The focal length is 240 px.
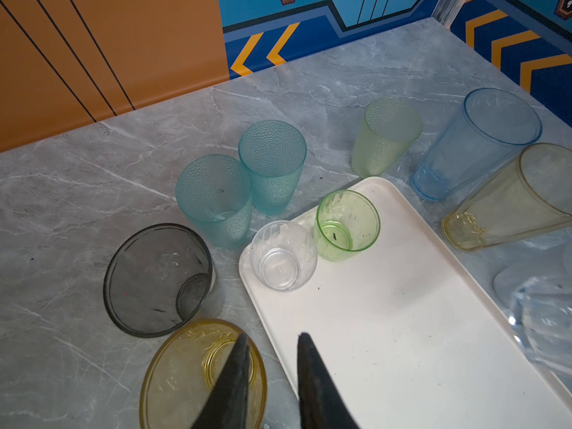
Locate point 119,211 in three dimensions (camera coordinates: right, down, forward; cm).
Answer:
(-25.3, -0.4, 35.3)

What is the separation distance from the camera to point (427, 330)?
317 millimetres

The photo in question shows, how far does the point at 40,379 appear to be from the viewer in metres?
0.27

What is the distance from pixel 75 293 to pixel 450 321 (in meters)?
0.49

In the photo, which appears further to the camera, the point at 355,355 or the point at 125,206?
the point at 125,206

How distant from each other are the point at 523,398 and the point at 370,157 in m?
0.32

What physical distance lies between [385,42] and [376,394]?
64.8 cm

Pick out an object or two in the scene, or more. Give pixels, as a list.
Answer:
- yellow glass (178,370)

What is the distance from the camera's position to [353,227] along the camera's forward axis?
0.34 meters

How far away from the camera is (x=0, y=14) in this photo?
283 mm

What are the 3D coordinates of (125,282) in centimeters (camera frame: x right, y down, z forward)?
(-13.8, 5.5, 20.1)

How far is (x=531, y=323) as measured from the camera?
332mm

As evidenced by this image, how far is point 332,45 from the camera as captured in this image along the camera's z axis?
1.883 ft

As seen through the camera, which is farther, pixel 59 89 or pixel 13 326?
pixel 59 89

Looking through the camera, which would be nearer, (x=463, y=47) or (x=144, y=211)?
(x=144, y=211)

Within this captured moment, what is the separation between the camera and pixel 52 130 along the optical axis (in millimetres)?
415

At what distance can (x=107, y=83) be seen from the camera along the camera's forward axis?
0.40 meters

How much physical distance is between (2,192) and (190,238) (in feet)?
1.26
